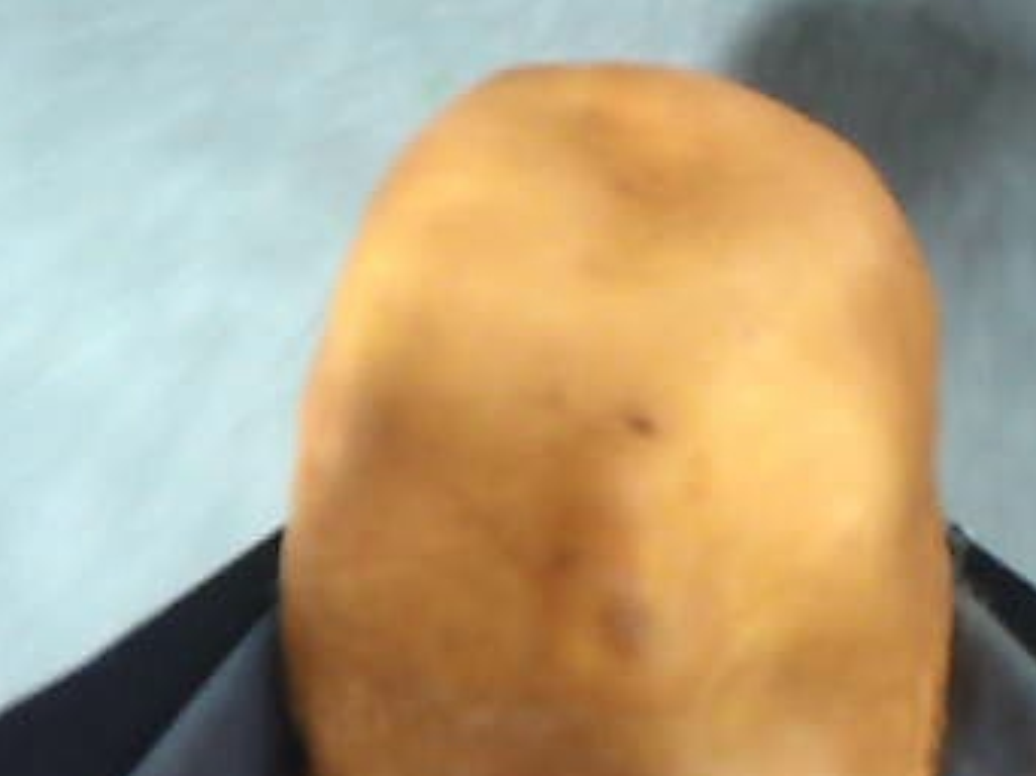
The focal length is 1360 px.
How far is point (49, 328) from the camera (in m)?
0.20
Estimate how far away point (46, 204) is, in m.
0.19
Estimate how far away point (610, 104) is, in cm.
10.5
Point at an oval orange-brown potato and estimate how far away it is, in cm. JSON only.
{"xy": [619, 574], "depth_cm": 8.5}
